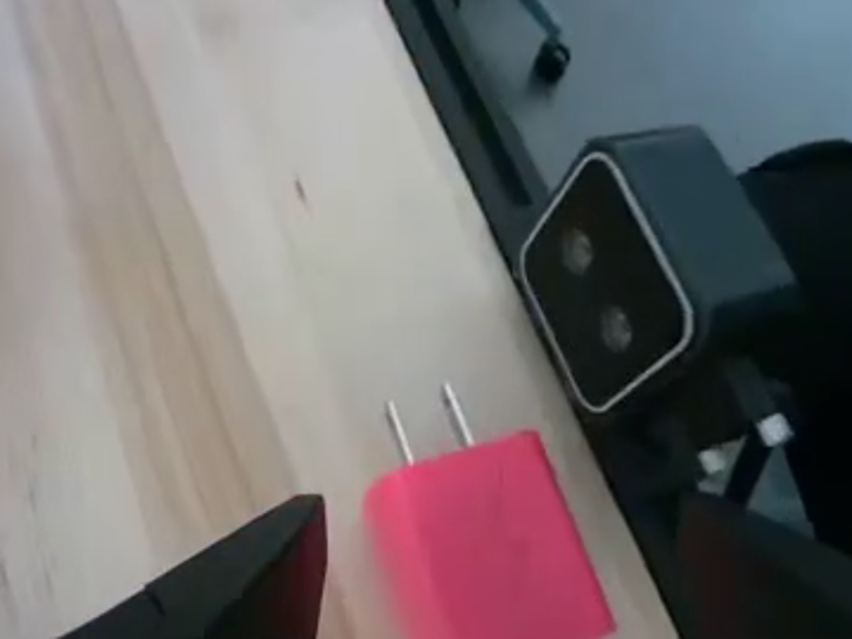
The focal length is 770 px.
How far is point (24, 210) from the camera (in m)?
0.168
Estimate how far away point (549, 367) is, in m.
0.178
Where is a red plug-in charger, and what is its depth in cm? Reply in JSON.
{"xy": [504, 606], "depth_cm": 12.4}
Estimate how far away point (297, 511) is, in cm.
9.7
